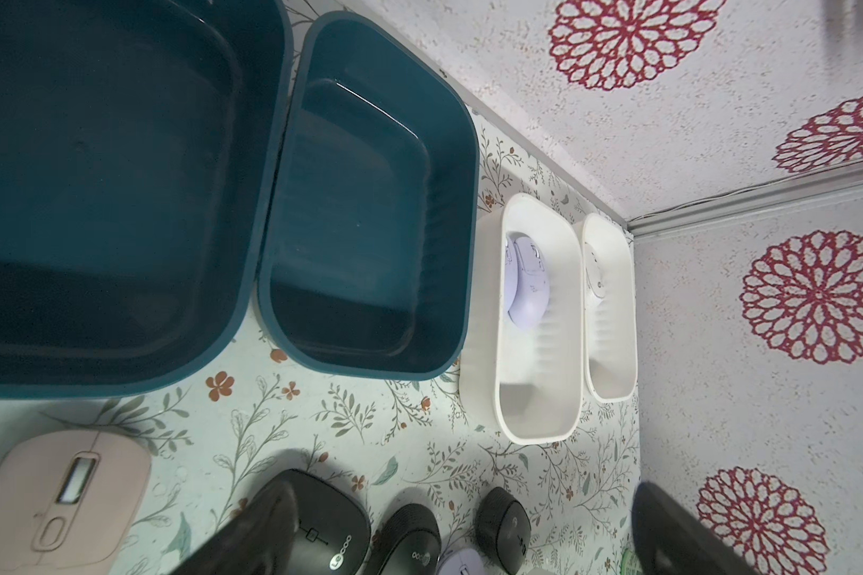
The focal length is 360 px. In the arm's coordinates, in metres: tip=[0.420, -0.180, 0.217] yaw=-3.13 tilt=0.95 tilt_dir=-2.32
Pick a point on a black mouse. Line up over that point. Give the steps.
Black mouse: pixel (331, 535)
Going straight down, the gripper lands at: (252, 416)
Gap right in the image ≈ -0.030 m (as if seen from straight overhead; perspective puts the point's pixel right of the landing spot)
Gap up in the image ≈ -0.005 m
Image right, in the arm's axes = (cos(yaw), sin(yaw)) = (cos(-3.13), sin(-3.13)) = (-1.000, -0.012)
Image up, in the arm's axes = (-sin(yaw), cos(yaw)) = (0.012, -1.000)
Move = gap right × image right + gap up × image up = -0.030 × (-1.000, -0.012) + (-0.005) × (0.012, -1.000) = (0.030, 0.005) m
New position = tip + move = (0.420, -0.180) + (0.030, 0.005) = (0.450, -0.175) m
Length of the move = √(0.030² + 0.005²) = 0.030 m
Already lined up (within 0.02 m)? 0.030 ≥ 0.02, so no
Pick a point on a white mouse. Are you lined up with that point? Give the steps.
White mouse: pixel (62, 497)
Going straight down, the gripper lands at: (252, 416)
Gap right in the image ≈ -0.084 m
Gap up in the image ≈ -0.024 m
Image right, in the arm's axes = (cos(yaw), sin(yaw)) = (cos(-3.13), sin(-3.13)) = (-1.000, -0.012)
Image up, in the arm's axes = (-sin(yaw), cos(yaw)) = (0.012, -1.000)
Move = gap right × image right + gap up × image up = -0.084 × (-1.000, -0.012) + (-0.024) × (0.012, -1.000) = (0.084, 0.025) m
New position = tip + move = (0.420, -0.180) + (0.084, 0.025) = (0.504, -0.155) m
Length of the move = √(0.084² + 0.025²) = 0.088 m
Lined up (within 0.02 m)? 0.088 ≥ 0.02, so no
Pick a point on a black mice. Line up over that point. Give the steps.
Black mice: pixel (399, 573)
Going straight down, the gripper lands at: (252, 416)
Gap right in the image ≈ 0.107 m
Gap up in the image ≈ -0.121 m
Image right, in the arm's axes = (cos(yaw), sin(yaw)) = (cos(-3.13), sin(-3.13)) = (-1.000, -0.012)
Image up, in the arm's axes = (-sin(yaw), cos(yaw)) = (0.012, -1.000)
Move = gap right × image right + gap up × image up = 0.107 × (-1.000, -0.012) + (-0.121) × (0.012, -1.000) = (-0.108, 0.120) m
New position = tip + move = (0.420, -0.180) + (-0.108, 0.120) = (0.312, -0.060) m
Length of the move = √((-0.108)² + 0.120²) = 0.161 m
Already lined up (within 0.02 m)? 0.161 ≥ 0.02, so no
